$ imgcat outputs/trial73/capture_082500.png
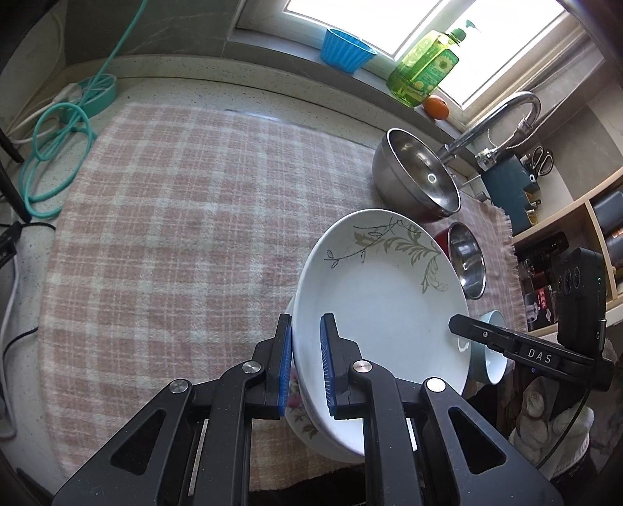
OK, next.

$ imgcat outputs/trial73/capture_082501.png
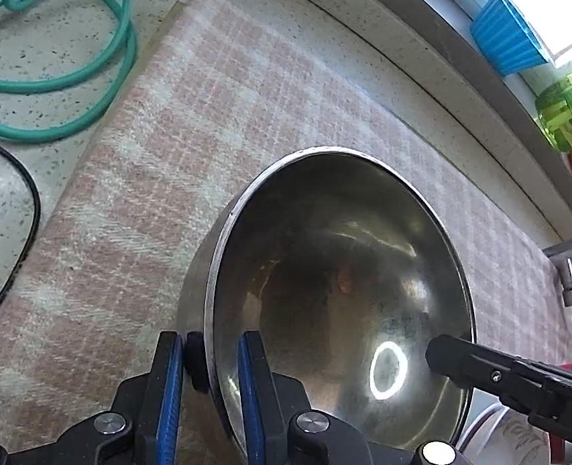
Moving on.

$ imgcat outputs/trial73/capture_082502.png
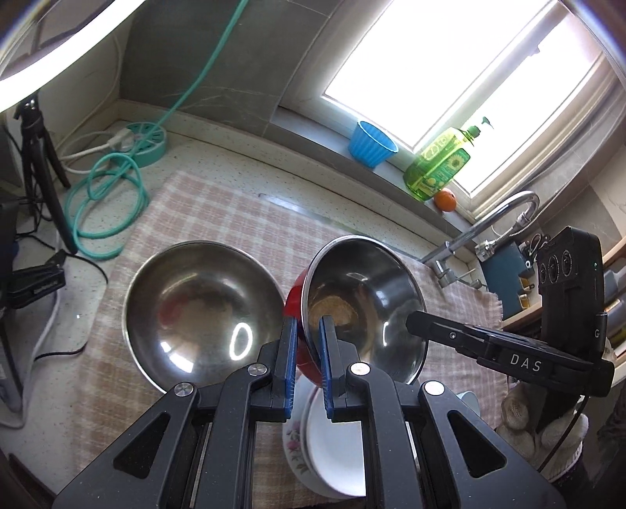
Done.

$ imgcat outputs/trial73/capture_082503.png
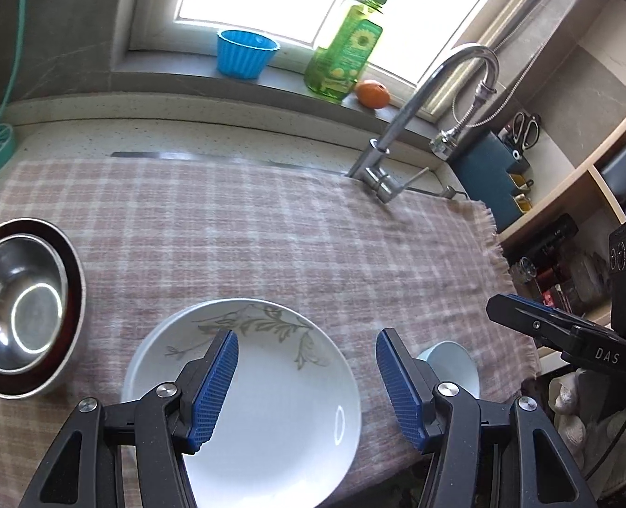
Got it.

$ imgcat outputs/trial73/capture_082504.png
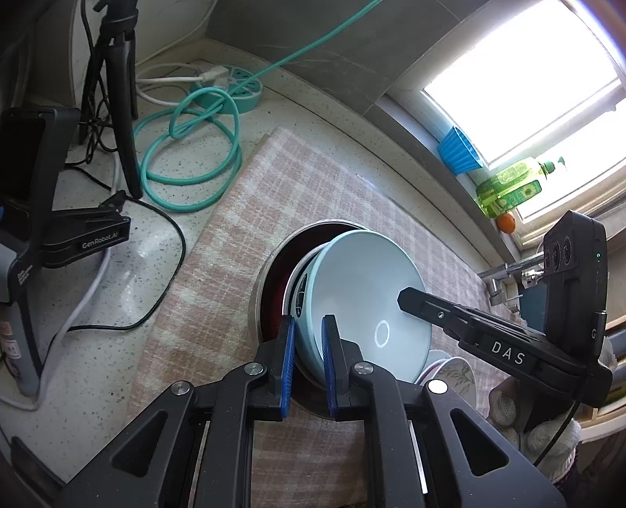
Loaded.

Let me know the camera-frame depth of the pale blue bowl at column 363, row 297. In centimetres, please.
about 17.5 centimetres
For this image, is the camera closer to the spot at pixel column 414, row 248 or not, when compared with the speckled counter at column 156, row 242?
nope
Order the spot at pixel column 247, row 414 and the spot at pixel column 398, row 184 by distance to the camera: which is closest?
the spot at pixel column 247, row 414
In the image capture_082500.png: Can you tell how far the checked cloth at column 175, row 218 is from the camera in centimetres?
about 18.9 centimetres
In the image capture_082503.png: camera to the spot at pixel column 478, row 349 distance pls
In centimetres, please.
about 39.8 centimetres
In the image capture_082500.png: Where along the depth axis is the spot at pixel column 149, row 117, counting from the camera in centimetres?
about 21.1 centimetres
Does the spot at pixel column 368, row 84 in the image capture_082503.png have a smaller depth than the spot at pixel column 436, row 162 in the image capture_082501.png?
nope
